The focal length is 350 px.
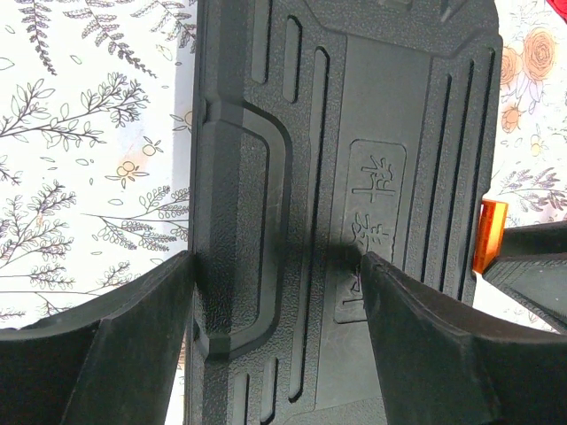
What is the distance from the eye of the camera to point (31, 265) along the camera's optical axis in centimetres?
16.0

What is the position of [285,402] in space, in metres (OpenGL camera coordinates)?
(0.000, -0.078, -0.143)

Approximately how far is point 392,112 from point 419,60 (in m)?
0.027

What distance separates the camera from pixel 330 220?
0.463ft

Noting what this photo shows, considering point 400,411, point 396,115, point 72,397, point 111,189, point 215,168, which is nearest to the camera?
point 72,397

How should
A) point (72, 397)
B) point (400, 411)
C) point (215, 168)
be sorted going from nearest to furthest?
point (72, 397) < point (400, 411) < point (215, 168)

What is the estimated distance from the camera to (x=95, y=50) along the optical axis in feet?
0.516

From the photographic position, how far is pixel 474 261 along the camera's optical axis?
17.4cm

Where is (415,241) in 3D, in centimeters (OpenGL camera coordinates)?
(6.0, -1.1, -15.9)

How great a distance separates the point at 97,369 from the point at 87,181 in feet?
0.391

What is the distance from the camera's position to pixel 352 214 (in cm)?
14.5

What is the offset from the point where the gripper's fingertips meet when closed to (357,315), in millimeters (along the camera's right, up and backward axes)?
(35, -25, -3)

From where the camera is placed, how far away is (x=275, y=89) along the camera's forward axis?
12.6cm

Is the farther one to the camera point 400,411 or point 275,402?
point 275,402

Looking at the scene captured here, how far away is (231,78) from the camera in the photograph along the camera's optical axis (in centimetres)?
12.1

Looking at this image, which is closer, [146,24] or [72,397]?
[72,397]

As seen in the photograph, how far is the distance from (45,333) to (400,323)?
0.087m

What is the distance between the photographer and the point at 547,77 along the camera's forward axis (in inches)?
10.41

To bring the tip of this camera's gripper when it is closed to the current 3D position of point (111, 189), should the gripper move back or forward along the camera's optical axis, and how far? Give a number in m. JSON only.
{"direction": "forward", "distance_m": 0.019}

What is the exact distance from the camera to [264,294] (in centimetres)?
13.4

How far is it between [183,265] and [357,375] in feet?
0.305

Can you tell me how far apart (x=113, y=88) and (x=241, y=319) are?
12.3 cm

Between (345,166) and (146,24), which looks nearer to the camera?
(345,166)

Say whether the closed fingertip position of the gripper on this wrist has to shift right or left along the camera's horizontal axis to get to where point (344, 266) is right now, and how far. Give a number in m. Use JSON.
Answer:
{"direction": "right", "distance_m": 0.029}

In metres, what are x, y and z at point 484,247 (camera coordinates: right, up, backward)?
(0.099, -0.015, -0.170)

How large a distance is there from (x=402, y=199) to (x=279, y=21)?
0.291 ft

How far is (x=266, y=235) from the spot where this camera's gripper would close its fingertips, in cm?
2.2
